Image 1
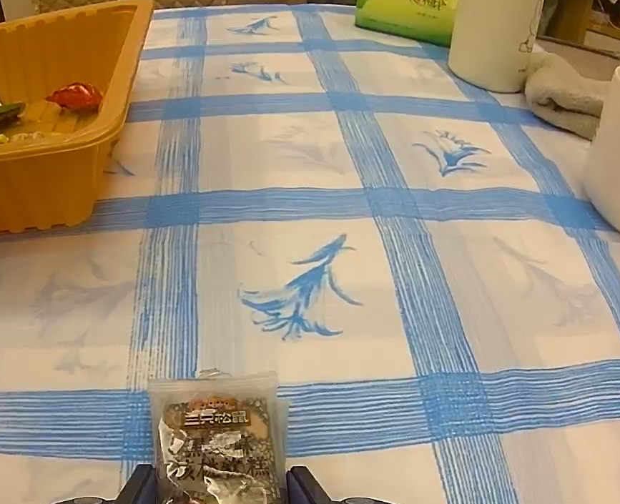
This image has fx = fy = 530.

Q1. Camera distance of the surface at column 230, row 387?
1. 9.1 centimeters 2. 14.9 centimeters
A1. 2

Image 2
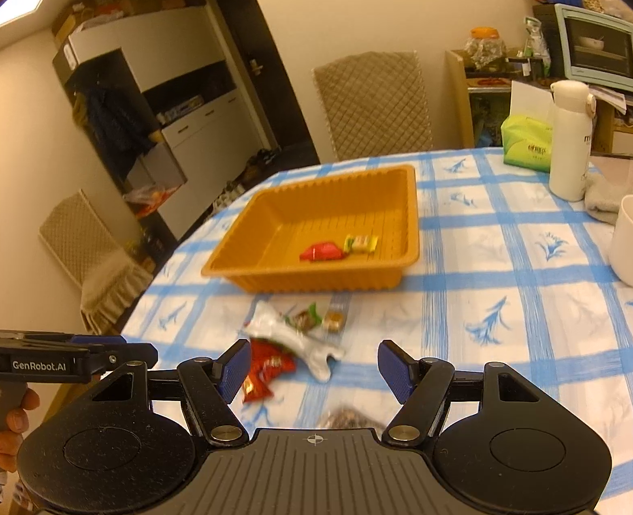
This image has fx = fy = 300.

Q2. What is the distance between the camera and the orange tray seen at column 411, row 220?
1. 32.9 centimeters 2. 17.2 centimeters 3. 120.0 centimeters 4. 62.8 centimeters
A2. 1

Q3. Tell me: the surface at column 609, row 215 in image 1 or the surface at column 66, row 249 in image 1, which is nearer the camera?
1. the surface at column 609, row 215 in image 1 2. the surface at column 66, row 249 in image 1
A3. 2

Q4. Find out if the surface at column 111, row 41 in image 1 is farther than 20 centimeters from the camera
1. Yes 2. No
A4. 1

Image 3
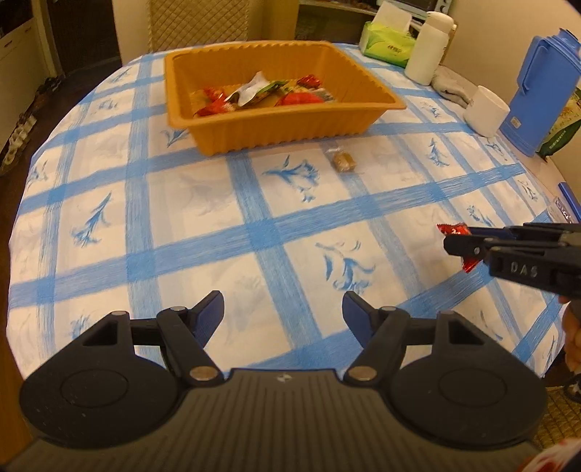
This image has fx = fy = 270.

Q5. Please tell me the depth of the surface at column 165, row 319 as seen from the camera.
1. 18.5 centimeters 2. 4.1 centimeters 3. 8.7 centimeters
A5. 3

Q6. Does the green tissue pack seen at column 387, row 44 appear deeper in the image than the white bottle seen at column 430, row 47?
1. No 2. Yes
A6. 2

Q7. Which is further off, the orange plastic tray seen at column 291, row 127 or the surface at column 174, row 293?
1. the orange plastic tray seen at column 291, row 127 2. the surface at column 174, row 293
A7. 1

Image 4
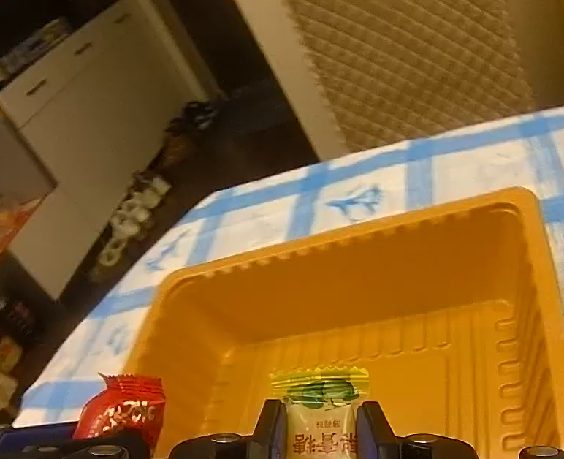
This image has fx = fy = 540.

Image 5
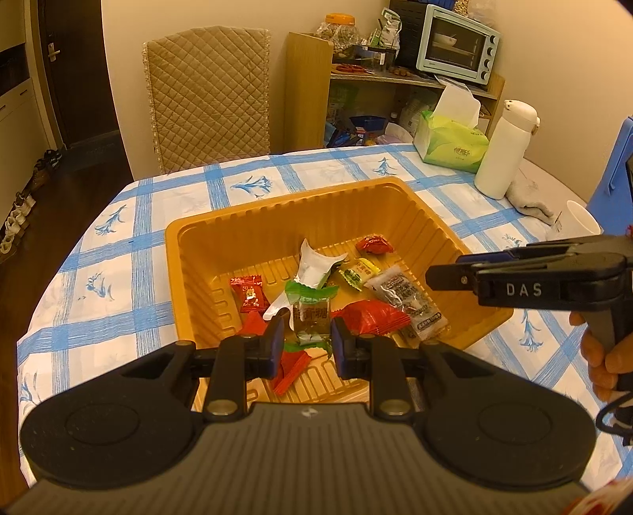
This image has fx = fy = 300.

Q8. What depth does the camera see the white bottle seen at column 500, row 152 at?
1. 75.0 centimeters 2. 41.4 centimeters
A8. 2

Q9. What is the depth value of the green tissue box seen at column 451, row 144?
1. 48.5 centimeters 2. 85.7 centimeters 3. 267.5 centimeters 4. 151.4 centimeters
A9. 1

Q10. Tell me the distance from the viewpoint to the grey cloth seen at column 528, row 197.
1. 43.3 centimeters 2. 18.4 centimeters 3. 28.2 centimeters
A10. 1

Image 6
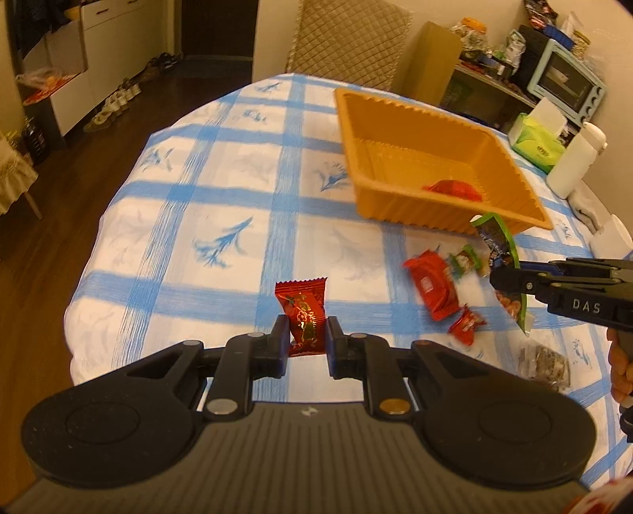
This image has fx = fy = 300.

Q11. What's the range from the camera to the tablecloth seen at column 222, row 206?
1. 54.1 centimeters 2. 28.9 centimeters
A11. 2

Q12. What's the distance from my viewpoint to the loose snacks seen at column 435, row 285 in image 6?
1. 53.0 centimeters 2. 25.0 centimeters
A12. 2

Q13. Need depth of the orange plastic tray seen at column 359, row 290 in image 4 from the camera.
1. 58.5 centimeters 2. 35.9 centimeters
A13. 2

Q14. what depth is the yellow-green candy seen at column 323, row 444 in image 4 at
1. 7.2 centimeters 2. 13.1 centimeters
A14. 2

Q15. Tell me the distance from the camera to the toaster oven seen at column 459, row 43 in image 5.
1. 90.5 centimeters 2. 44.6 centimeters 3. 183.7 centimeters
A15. 1

